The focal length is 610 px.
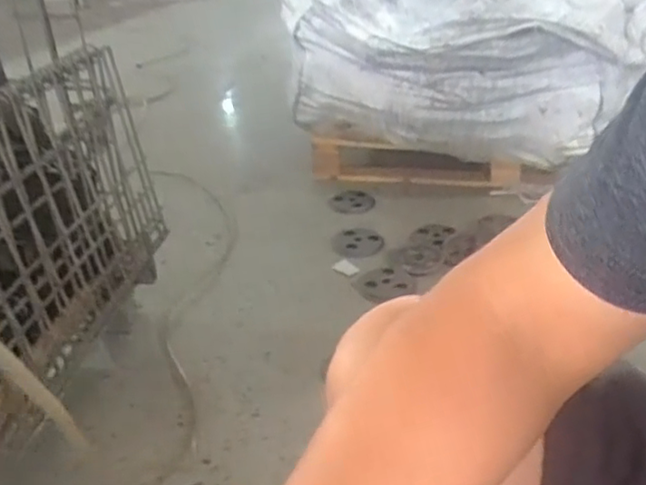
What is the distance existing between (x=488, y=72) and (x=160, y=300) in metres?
0.85

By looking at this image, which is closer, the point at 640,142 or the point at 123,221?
the point at 640,142

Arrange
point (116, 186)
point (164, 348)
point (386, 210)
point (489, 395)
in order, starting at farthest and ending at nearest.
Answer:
point (386, 210), point (164, 348), point (116, 186), point (489, 395)

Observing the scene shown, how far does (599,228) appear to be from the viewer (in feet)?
0.88

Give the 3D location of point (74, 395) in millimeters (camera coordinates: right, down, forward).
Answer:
(-406, 251, 1031)

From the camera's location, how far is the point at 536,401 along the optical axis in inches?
12.31

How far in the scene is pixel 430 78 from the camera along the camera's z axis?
4.387 ft

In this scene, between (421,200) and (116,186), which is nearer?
(116,186)

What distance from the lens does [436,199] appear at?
5.204 ft

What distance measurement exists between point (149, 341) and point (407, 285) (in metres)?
0.53

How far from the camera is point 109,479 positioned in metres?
0.90

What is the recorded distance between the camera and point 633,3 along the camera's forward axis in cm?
122.7

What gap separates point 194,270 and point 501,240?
1.12 m

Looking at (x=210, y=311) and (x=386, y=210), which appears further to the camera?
(x=386, y=210)

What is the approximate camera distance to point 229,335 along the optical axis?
119.3 centimetres

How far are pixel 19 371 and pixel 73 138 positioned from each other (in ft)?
2.18

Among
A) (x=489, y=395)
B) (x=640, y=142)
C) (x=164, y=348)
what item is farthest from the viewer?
(x=164, y=348)

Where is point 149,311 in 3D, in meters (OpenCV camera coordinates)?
(-0.352, 0.139, 1.267)

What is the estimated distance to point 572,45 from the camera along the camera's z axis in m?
1.30

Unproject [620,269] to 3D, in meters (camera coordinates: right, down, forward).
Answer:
(0.133, 0.012, 0.266)

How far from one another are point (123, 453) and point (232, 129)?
1.65 meters

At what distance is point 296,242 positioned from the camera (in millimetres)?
1466

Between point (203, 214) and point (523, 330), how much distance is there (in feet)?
4.36
